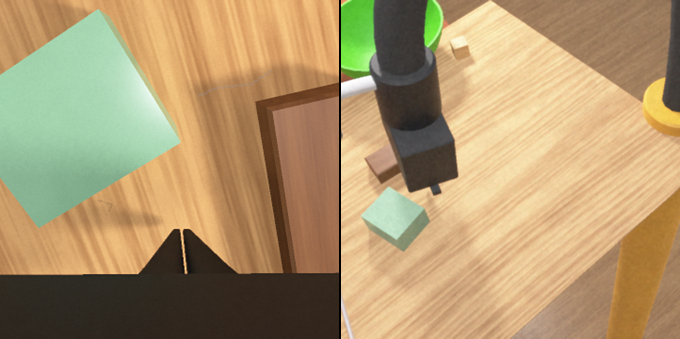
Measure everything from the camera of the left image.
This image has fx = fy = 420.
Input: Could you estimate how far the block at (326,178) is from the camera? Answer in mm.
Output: 151 millimetres
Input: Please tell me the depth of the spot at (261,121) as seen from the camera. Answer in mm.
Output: 158 millimetres
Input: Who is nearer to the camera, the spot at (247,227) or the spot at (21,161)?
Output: The spot at (21,161)
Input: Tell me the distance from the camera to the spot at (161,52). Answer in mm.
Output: 156 millimetres
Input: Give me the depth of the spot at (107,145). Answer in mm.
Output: 135 millimetres
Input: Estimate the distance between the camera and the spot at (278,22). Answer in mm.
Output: 155 millimetres
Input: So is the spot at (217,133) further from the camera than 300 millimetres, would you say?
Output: No
